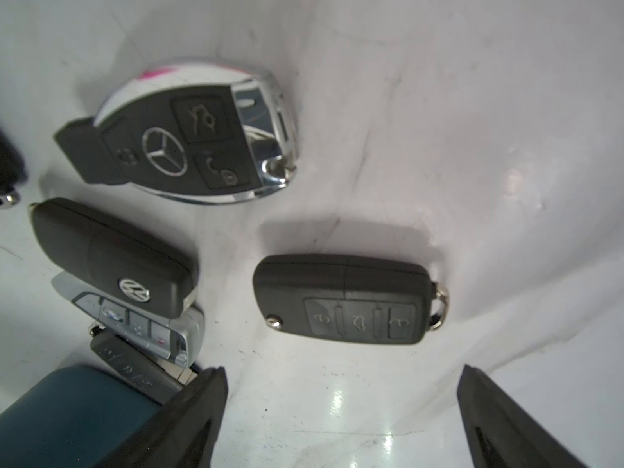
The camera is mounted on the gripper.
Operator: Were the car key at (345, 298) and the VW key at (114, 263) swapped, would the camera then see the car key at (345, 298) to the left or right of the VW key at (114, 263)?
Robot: left
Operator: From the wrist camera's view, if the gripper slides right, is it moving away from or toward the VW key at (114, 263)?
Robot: away from
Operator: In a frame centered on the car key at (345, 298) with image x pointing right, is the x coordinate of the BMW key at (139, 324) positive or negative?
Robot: negative
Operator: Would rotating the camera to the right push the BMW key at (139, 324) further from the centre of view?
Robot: yes
